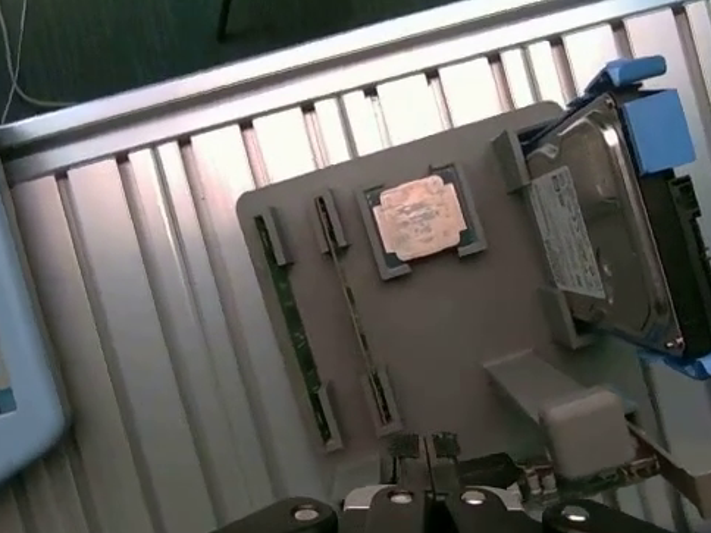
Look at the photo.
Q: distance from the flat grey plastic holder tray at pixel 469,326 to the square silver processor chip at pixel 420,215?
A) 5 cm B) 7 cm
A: B
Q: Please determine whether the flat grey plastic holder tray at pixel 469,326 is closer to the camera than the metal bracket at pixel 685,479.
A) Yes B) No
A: B
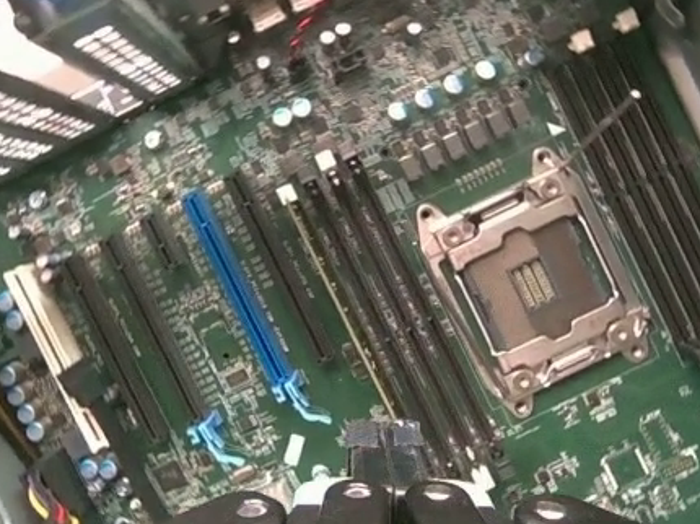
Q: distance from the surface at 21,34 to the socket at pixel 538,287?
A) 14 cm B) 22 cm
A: B
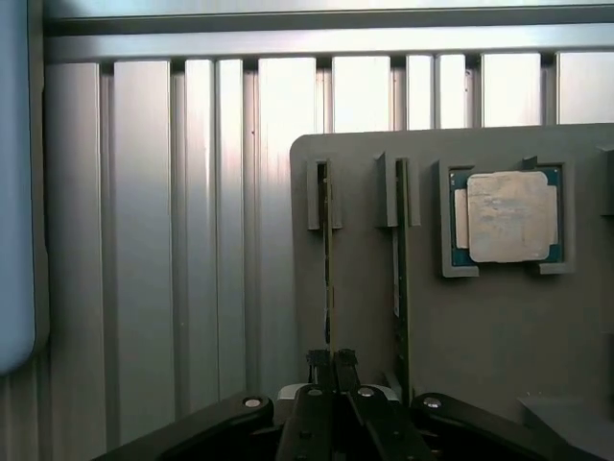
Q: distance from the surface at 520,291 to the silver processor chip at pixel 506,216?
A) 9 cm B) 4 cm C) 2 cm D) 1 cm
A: B
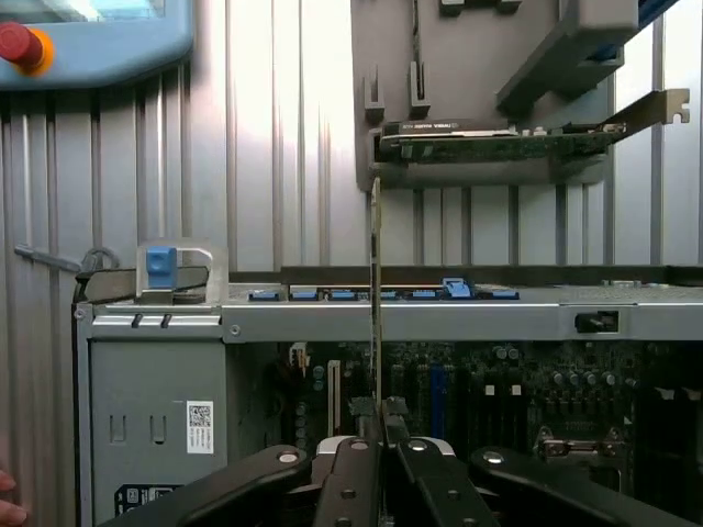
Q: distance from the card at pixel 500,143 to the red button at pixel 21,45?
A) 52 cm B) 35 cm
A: B
